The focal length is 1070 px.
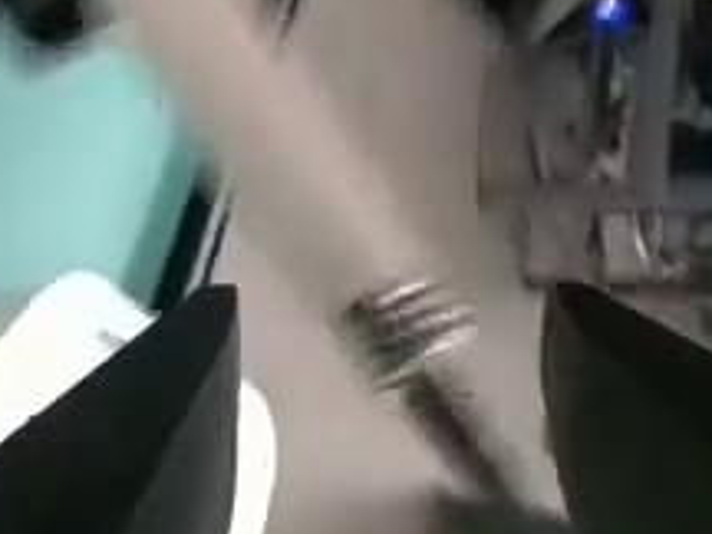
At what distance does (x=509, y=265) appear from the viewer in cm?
351.0

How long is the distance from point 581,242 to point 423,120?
3.425ft

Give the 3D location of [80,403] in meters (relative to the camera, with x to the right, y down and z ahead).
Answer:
(-0.020, 0.010, 0.078)

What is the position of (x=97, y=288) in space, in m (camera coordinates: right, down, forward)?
(-0.071, 0.005, 0.295)

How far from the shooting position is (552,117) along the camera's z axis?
3.61m

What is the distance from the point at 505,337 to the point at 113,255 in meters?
3.12

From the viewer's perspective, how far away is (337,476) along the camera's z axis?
2.45 metres

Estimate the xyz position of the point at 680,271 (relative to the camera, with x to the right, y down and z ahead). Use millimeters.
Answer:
(1049, 8, 3537)

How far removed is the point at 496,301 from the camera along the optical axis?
3.38 m

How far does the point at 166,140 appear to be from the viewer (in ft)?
1.46

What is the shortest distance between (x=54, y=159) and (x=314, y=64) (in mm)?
1997

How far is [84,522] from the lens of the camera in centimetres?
6.2

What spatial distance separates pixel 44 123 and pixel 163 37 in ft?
0.86

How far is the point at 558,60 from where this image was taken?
3611mm

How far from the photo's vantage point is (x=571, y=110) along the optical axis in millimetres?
3583

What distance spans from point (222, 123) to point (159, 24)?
15 millimetres

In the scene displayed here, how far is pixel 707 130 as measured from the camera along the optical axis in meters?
3.25
